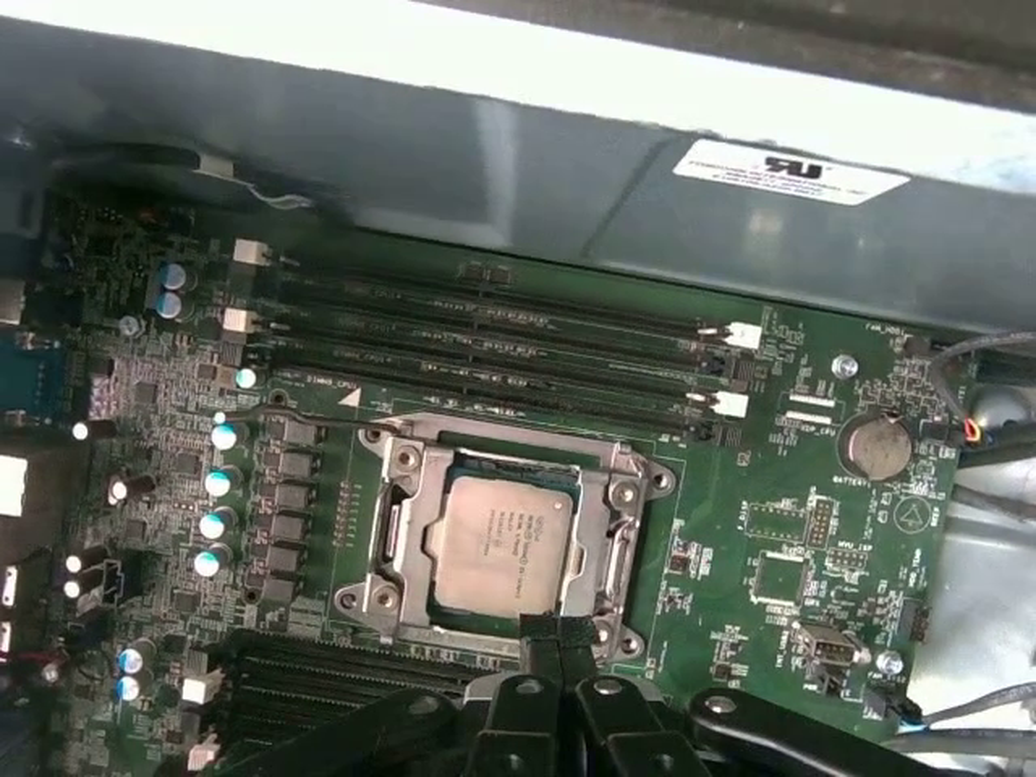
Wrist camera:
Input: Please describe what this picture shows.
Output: The picture shows the interior of a metal computer case containing a green circuit board with a processor seated in its socket, with a black gripper reaching in from the bottom edge.
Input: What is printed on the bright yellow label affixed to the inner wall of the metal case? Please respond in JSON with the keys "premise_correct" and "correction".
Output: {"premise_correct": false, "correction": "The label on the inner wall of the case is white, not yellow, and it bears dark printed markings."}
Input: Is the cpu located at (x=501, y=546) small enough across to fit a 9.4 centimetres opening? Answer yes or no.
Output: Yes
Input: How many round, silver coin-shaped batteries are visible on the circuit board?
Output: There is one coin-shaped battery visible on the board.
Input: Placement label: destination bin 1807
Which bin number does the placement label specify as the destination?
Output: The label specifies bin 1807.
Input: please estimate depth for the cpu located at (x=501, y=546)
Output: 20.5 centimetres
